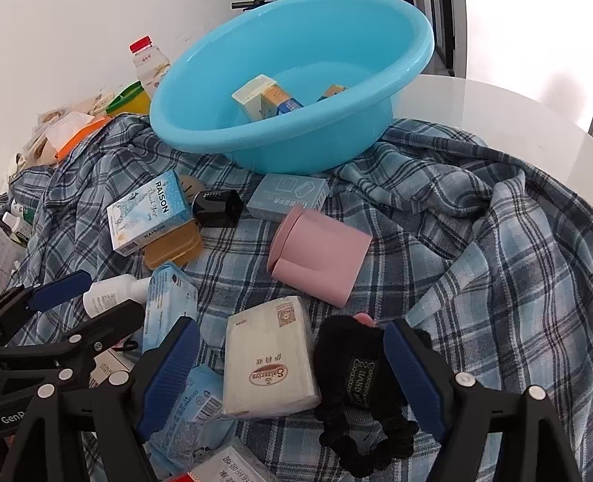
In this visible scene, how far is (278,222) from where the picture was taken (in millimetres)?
262

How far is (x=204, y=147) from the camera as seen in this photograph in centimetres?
19.2

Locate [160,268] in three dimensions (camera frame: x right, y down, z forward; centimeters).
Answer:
(-11.0, 2.2, 20.9)

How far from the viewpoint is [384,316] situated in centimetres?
18.8

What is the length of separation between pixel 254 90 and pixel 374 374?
1.068ft

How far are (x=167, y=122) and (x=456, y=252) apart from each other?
0.27 m

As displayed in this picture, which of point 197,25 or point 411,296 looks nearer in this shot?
point 411,296

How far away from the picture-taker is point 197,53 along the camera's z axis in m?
0.30

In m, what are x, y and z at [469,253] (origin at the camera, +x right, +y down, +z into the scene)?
(0.116, 0.008, 0.164)

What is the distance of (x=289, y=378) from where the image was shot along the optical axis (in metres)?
0.14

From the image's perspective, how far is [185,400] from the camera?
15.1 centimetres

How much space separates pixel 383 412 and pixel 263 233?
0.18 meters

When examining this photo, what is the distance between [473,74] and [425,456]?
167.6cm

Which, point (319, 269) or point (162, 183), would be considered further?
point (162, 183)

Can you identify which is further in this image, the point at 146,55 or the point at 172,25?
the point at 172,25

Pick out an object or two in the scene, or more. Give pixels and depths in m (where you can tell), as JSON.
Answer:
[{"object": "round blue plastic basin", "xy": [406, 52]}, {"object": "black fabric scrunchie", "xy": [360, 401], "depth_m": 0.131}, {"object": "cream paper-wrapped tissue pack", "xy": [271, 361], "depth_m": 0.158}]

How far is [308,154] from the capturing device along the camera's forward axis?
0.787 ft

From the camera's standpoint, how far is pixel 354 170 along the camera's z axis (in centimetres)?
26.2
